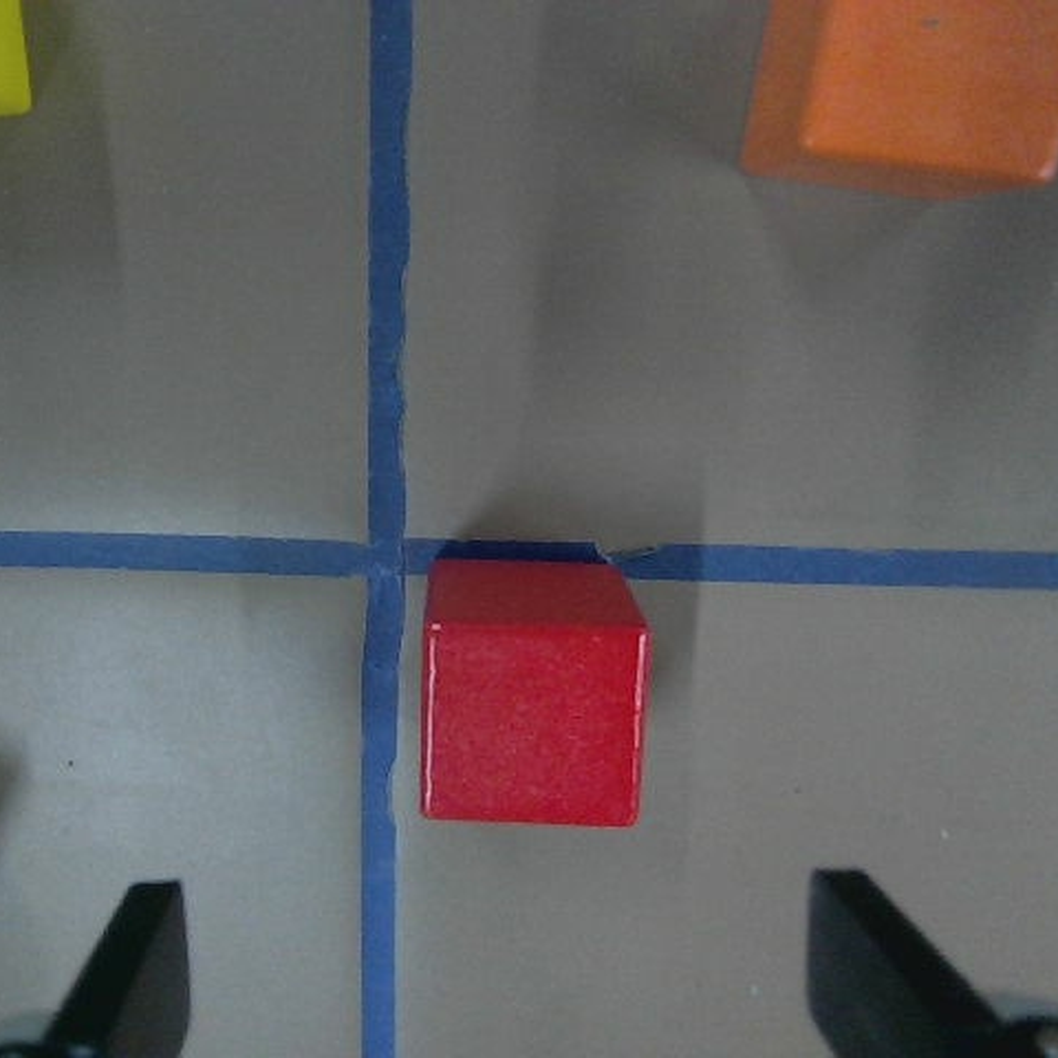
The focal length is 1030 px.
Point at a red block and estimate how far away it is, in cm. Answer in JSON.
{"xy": [534, 684], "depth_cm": 22.2}
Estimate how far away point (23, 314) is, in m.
0.257
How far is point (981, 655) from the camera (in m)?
0.265
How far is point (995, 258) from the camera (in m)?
0.242
